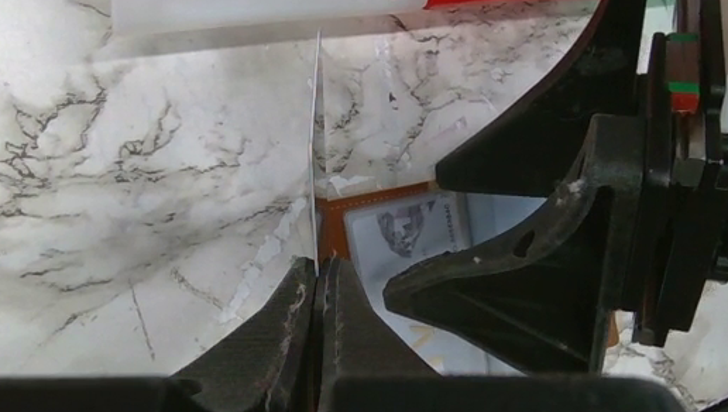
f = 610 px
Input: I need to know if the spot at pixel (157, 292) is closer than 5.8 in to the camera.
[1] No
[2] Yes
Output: 1
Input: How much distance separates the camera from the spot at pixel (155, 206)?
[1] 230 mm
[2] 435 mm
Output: 1
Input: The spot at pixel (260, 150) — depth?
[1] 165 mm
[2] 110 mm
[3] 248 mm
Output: 3
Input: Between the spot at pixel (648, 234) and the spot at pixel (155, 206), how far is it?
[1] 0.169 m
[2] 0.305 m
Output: 1
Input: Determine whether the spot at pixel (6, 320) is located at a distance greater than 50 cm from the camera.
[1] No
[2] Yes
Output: 1
